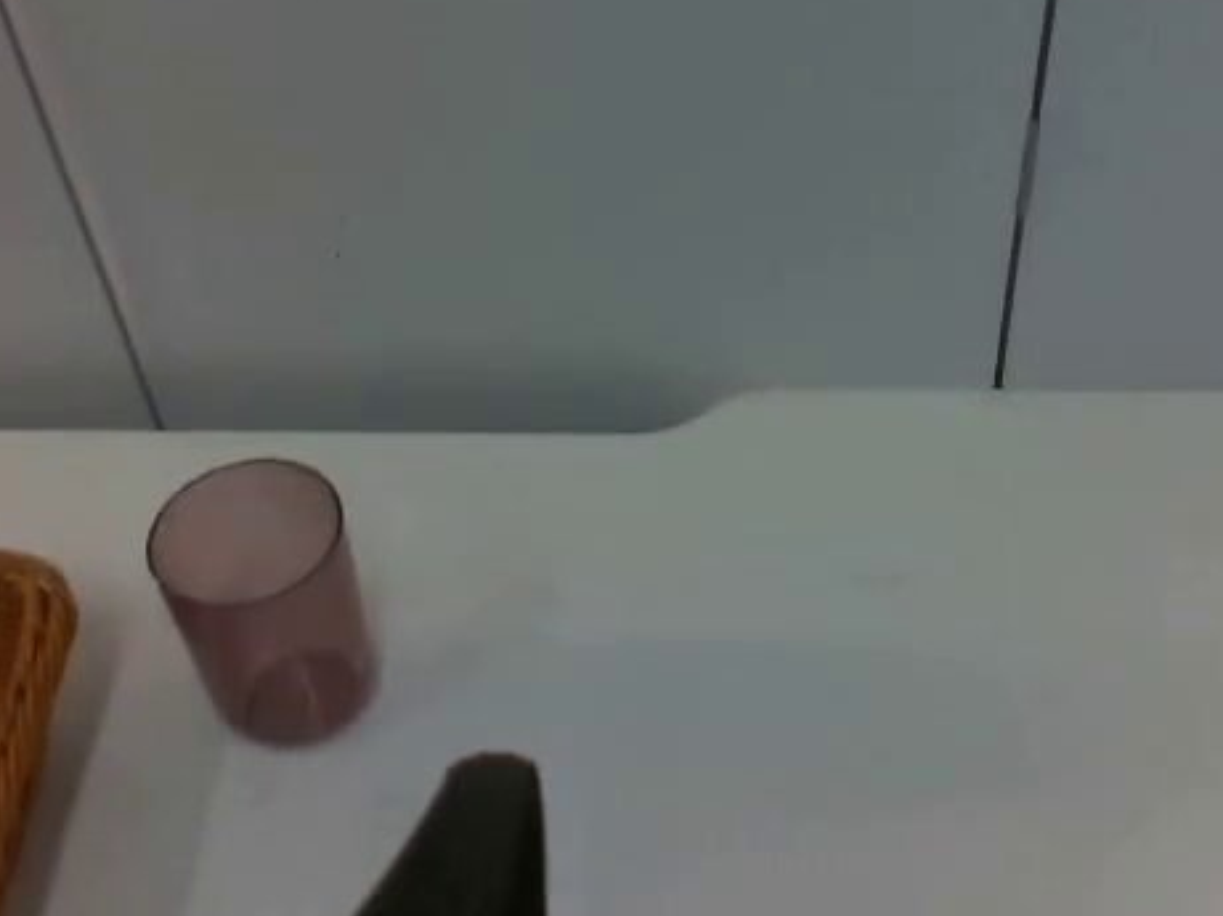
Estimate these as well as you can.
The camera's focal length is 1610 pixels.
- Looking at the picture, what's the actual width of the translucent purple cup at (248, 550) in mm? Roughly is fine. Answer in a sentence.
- I'd say 64 mm.
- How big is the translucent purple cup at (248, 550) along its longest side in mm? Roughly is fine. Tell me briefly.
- 106 mm.
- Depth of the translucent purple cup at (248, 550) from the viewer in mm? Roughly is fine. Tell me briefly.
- 598 mm or so.
